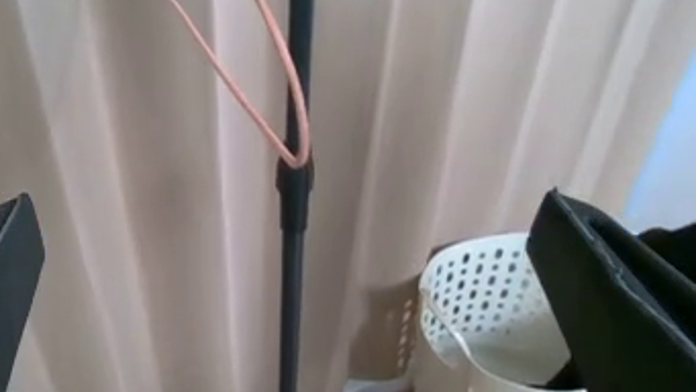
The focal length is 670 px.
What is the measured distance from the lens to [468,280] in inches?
54.59

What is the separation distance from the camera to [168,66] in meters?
0.727

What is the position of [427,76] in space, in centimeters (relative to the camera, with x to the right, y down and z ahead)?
(10.7, -16.7, 98.3)

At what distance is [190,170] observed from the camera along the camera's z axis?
0.807 m

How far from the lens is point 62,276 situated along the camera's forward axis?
0.751 metres

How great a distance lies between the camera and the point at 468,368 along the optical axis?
1.082 metres

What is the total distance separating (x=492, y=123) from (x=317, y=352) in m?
0.490

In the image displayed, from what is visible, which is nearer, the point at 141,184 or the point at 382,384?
the point at 141,184

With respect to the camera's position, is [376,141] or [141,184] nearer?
[141,184]

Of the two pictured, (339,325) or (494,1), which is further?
(339,325)

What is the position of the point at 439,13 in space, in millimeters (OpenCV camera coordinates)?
(116, -239, 926)

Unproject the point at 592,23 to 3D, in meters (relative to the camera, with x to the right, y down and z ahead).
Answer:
(0.374, -0.267, 1.133)

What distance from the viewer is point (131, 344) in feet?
2.933

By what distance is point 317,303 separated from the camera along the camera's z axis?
3.667 feet

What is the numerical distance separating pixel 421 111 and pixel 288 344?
43.0 centimetres

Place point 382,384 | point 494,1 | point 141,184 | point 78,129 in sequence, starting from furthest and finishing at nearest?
point 382,384, point 494,1, point 141,184, point 78,129

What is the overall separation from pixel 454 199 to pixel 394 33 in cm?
38.7

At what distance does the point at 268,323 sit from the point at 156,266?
12.03 inches

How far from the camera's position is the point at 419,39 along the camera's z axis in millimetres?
945

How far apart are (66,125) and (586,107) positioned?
93.5 centimetres

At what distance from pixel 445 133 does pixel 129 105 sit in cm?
49.0

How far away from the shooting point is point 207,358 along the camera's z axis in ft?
3.327

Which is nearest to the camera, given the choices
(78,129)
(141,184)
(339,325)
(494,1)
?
(78,129)
